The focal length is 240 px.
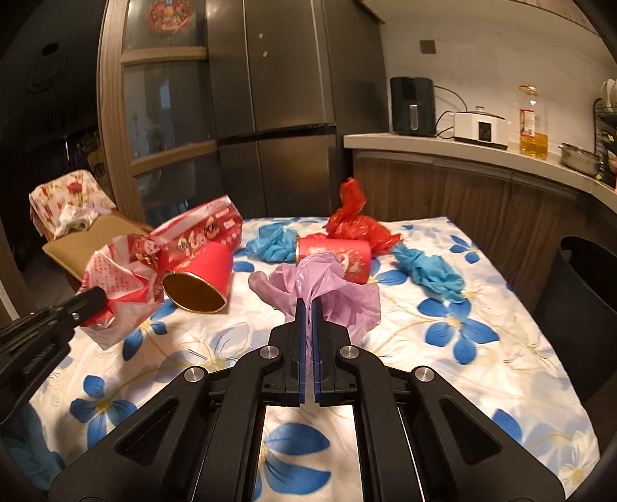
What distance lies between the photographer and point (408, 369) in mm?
176

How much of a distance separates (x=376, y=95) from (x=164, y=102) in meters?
1.094

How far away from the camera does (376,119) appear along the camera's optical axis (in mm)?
1045

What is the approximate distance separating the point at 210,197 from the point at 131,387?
4.303ft

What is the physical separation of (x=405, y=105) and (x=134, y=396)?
4.044ft

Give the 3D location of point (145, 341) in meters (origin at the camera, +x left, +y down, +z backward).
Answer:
(0.179, 0.101, -0.206)

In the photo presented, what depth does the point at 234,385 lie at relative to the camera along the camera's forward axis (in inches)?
2.55

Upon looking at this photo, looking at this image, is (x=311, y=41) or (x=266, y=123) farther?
(x=266, y=123)

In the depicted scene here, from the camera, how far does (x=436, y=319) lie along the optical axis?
0.221 m

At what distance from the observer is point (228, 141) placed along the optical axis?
109.2 cm

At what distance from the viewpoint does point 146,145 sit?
90.6cm

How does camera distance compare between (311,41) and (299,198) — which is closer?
(311,41)

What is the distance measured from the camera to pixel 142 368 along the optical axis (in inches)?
6.89

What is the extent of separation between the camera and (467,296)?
0.822 ft

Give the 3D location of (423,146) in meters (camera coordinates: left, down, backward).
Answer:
(-0.386, -0.345, -0.683)

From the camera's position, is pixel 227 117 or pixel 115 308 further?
pixel 227 117

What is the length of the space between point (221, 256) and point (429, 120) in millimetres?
1076

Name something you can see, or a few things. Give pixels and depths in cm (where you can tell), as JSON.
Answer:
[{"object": "red-and-white package", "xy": [208, 228], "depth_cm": 34.7}, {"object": "floral tablecloth", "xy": [489, 350], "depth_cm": 17.1}, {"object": "purple plastic bag", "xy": [339, 291], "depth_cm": 13.5}, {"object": "red plastic bag", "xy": [355, 225], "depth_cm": 32.5}, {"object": "dark bin", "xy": [580, 279]}]
